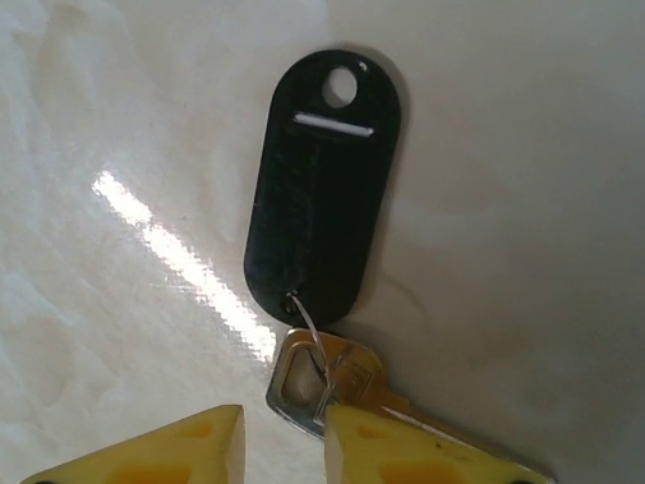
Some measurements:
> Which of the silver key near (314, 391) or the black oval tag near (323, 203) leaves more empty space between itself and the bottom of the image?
The black oval tag
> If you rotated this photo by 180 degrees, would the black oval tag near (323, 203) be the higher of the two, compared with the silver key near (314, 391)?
No
